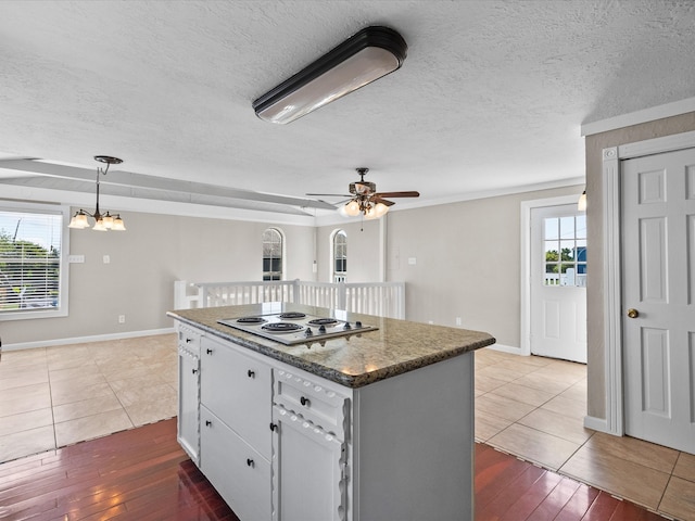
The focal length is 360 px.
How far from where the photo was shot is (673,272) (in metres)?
2.50

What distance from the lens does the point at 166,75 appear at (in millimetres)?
2074

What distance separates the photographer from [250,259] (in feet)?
24.6

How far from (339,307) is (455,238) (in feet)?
7.19

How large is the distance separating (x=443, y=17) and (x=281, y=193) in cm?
454

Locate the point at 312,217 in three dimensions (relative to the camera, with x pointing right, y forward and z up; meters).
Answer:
(-0.83, 8.45, 1.01)

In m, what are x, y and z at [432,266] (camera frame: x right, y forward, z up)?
(1.43, 6.02, -0.10)

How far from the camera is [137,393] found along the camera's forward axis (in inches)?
140

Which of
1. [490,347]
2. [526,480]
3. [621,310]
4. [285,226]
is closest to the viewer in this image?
[526,480]

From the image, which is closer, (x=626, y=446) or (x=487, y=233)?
(x=626, y=446)

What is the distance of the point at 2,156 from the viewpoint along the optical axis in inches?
160

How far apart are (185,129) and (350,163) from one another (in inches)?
67.4

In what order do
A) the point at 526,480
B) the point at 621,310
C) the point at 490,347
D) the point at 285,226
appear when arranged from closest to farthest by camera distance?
the point at 526,480, the point at 621,310, the point at 490,347, the point at 285,226

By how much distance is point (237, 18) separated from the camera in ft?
5.24

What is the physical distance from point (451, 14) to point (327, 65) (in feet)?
2.04

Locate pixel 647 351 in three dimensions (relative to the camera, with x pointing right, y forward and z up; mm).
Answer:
(2170, 2600, -655)

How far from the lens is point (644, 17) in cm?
158

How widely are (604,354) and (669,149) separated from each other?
1.54 meters

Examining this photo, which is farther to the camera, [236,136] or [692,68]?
[236,136]

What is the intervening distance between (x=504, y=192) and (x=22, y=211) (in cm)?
691

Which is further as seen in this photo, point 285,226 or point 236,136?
point 285,226

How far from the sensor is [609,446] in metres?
2.54

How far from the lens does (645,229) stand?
2.61m
